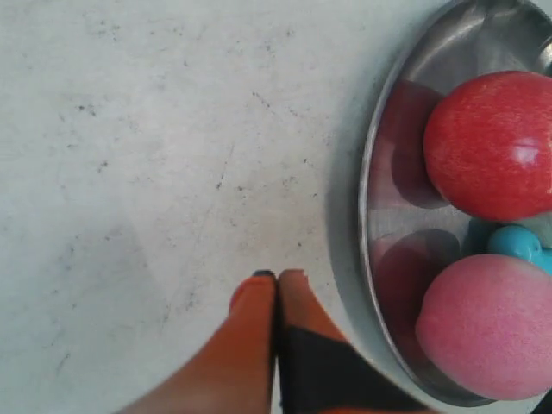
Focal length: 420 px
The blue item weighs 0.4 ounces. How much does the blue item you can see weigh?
The blue item weighs 0.4 ounces.
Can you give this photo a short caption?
Colorful rounded items in a metal dish
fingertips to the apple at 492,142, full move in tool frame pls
Right: 4.2 inches, up: 0.7 inches, forward: 4.1 inches.
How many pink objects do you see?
One
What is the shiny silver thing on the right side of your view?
A metal dish
